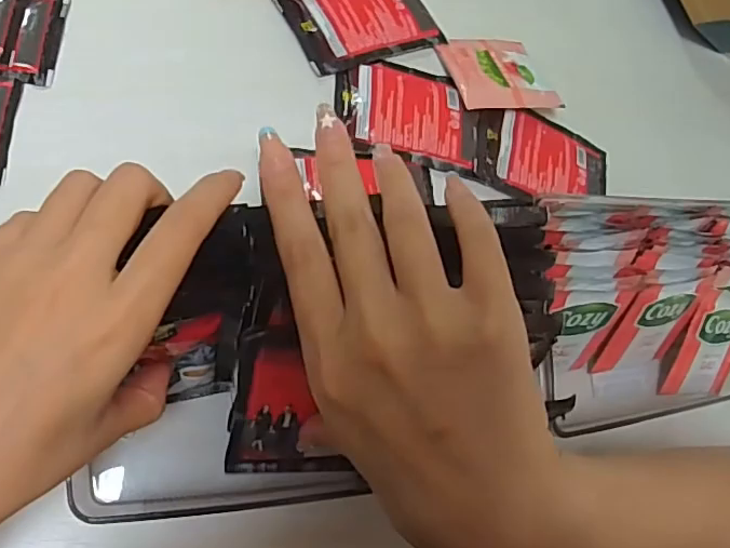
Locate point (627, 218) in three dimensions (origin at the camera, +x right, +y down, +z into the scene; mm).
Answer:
(142, -29, 332)

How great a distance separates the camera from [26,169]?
0.306 meters

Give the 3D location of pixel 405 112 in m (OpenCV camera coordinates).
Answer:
(0.027, -0.092, 0.381)

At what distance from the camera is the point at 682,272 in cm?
34.0

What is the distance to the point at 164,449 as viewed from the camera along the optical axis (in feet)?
0.958

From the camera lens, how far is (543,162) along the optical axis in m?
0.403

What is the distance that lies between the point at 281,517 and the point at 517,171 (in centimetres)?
24.0

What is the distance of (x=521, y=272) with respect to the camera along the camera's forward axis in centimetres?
27.6

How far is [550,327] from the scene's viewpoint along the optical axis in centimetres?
27.6

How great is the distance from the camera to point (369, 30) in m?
0.391

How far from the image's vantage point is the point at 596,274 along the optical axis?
1.037ft

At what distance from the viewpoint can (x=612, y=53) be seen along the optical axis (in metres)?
0.468

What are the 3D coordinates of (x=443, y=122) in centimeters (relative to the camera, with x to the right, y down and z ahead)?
(5.0, -8.8, 38.6)

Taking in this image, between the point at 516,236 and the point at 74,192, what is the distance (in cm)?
17.7
